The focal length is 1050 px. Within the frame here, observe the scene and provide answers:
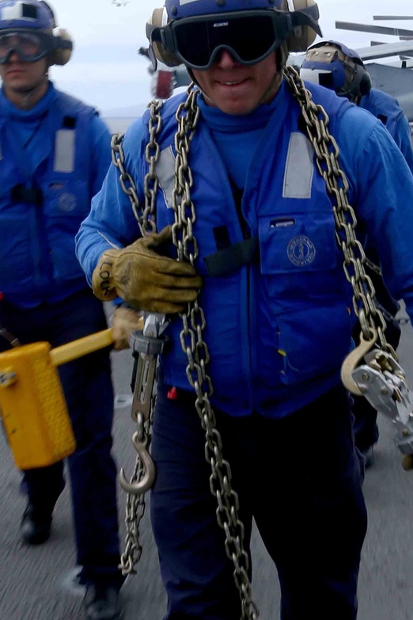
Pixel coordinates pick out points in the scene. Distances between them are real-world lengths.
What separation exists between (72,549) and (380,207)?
2673 millimetres

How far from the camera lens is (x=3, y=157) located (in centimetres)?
392

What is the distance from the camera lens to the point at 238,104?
2435 millimetres

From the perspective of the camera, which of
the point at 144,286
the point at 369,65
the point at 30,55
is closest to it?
the point at 144,286

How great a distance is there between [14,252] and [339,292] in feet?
5.83

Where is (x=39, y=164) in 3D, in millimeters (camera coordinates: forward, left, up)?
(3939, 611, 529)

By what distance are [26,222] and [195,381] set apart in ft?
5.45

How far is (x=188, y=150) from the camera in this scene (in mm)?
2499

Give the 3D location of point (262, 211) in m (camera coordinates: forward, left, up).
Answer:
(2.44, -0.13, 0.23)

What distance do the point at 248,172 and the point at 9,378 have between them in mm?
778

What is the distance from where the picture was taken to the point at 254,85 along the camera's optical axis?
7.99 feet

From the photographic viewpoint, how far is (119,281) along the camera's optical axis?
2472 mm

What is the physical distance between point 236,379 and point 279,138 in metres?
0.57

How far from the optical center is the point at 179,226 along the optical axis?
2.44 m

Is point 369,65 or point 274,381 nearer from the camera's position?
point 274,381

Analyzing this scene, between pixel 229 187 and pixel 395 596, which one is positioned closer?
pixel 229 187

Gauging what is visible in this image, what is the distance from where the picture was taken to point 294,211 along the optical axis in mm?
2427

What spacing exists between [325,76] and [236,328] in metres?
2.43

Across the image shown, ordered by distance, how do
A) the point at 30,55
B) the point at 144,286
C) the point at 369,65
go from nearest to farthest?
the point at 144,286
the point at 30,55
the point at 369,65

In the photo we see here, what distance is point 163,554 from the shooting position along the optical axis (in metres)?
2.60

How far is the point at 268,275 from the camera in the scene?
243cm

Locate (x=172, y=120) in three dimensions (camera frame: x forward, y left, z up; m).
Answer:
(2.59, 0.08, 0.45)
